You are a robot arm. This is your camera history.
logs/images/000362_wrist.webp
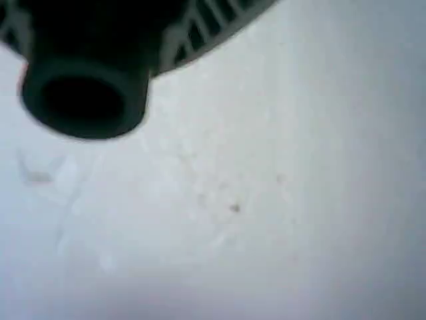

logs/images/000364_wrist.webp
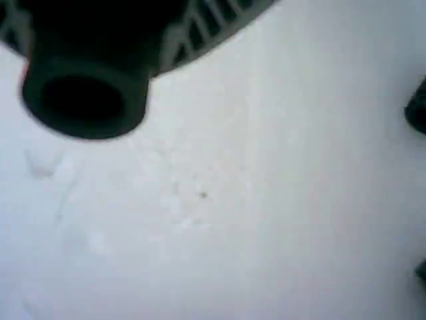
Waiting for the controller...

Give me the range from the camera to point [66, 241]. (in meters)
About 0.252 m.

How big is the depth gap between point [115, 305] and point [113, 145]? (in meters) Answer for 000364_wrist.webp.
About 0.039 m.

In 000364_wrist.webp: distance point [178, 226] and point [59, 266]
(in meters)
About 0.111 m.

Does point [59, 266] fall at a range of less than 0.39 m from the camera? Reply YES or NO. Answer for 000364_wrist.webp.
YES.

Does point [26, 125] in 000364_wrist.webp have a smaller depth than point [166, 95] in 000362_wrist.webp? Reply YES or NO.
NO.

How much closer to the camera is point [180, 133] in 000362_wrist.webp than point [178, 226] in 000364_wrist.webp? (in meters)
0.052 m.

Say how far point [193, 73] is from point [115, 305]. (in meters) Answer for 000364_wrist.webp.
About 0.210 m.

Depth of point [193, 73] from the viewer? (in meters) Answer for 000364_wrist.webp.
About 0.214 m.

